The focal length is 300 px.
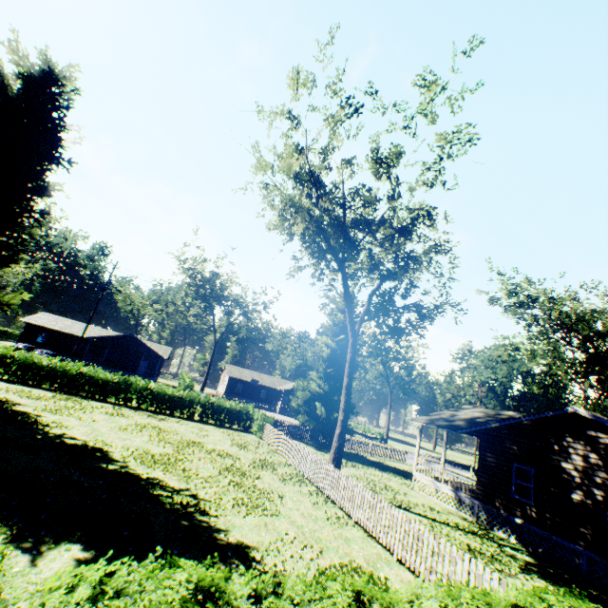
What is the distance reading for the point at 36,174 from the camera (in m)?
17.8

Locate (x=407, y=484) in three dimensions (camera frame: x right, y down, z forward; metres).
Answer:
(7.25, 12.72, 21.38)

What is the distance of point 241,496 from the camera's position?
11539 mm

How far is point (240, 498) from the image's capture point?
11227mm

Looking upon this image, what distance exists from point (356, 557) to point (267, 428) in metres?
16.2

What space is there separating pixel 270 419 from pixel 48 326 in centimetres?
4271

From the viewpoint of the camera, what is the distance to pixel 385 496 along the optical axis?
1717 centimetres

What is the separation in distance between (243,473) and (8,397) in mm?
14274

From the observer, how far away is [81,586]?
3.07 metres

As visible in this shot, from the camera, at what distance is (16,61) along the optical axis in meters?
17.6

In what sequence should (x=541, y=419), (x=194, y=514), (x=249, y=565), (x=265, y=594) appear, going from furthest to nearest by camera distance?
(x=541, y=419), (x=194, y=514), (x=249, y=565), (x=265, y=594)

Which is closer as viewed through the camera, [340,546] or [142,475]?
[340,546]

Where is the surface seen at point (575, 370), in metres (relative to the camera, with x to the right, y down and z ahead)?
(30.03, 7.31, 33.66)

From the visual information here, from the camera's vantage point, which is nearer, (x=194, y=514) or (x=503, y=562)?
(x=194, y=514)

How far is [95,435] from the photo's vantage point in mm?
14289

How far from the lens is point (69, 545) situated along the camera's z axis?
6332mm

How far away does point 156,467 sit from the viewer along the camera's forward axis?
12164 millimetres

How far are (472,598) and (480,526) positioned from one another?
14.9m

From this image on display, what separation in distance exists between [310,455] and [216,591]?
13927mm

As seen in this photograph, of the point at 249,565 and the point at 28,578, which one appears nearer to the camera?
the point at 28,578

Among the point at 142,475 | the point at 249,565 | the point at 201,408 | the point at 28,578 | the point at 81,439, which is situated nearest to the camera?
the point at 28,578

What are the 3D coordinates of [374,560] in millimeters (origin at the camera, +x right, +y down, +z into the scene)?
(2139, 7766, 9188)

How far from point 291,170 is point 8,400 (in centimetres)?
2032
